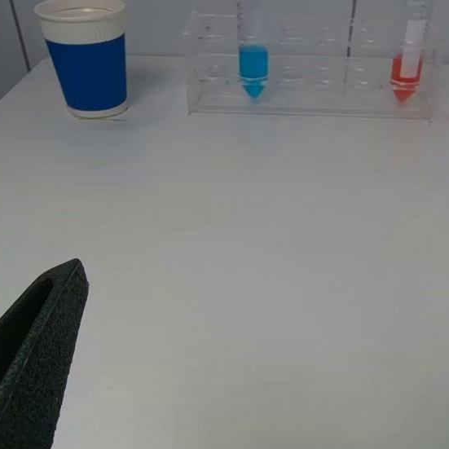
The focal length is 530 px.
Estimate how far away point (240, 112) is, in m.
0.52
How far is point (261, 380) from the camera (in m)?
0.27
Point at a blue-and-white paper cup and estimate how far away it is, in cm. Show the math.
Position in the image: (90, 31)
Opposite edges: (52, 59), (125, 58)
Size in the image = √((125 − 52)² + (59 − 58)²) = 73 px
Actual size ≈ 6.4 cm
Depth = focal length × actual size ÷ size in the image = 530 × 6.4 ÷ 73 = 46.5 cm
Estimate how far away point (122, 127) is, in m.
0.49
